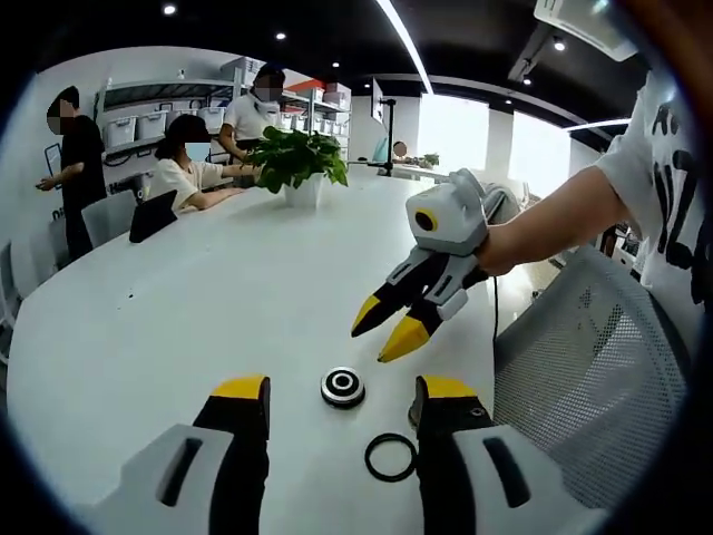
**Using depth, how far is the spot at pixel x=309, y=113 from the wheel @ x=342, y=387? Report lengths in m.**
The straight-line distance between the spot at pixel x=309, y=113 and the wheel @ x=342, y=387 is 3.87 meters.

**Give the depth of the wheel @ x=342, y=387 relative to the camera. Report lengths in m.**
Seen from the camera, the wheel @ x=342, y=387 lies at a depth of 0.20 meters.

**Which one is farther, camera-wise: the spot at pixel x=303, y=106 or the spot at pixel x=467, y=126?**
Seen from the camera, of the spot at pixel x=303, y=106 and the spot at pixel x=467, y=126 the further one is the spot at pixel x=467, y=126.

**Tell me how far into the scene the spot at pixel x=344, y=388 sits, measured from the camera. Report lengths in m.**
Seen from the camera, the spot at pixel x=344, y=388 lies at a depth of 0.20 meters.

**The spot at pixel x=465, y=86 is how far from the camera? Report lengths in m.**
The spot at pixel x=465, y=86 is at a depth of 3.46 meters.

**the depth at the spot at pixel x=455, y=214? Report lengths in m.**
From the lens, the spot at pixel x=455, y=214 is about 0.20 meters away.

